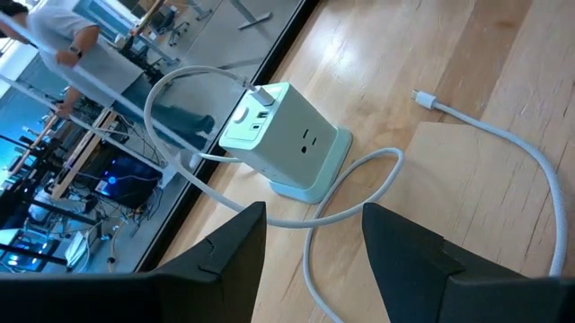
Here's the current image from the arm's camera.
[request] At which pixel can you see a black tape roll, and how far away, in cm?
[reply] There isn't a black tape roll in this view.
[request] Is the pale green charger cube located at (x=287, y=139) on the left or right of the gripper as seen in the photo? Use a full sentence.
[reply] Relative to my fingers, the pale green charger cube located at (x=287, y=139) is on my left.
